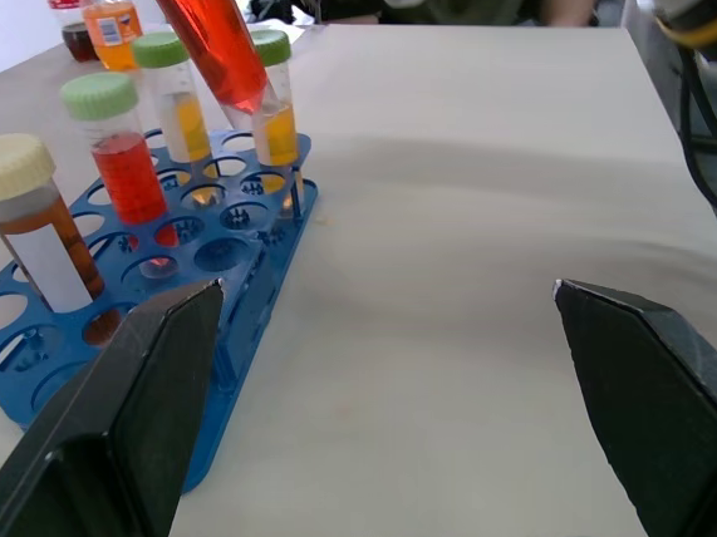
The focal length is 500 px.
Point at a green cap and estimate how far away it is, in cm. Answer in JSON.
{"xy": [106, 94], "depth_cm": 23.5}
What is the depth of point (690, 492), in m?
0.065
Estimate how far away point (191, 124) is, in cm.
32.2
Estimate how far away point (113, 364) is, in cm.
6.7
